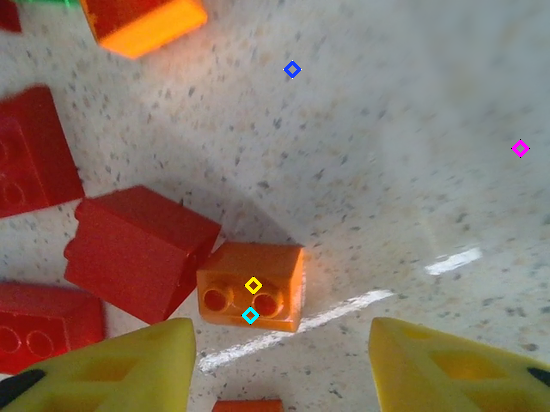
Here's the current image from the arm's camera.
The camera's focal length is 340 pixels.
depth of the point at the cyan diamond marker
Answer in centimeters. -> Approximately 10.6 cm.
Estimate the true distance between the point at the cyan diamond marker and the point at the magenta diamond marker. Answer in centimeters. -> Approximately 10.4 cm.
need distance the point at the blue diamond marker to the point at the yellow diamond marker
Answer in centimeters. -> Approximately 7.4 cm.
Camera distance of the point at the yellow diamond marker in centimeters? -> Approximately 10.5 cm.
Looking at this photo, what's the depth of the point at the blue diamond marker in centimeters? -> Approximately 11.7 cm.
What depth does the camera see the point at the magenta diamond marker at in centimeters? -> Approximately 11.0 cm.
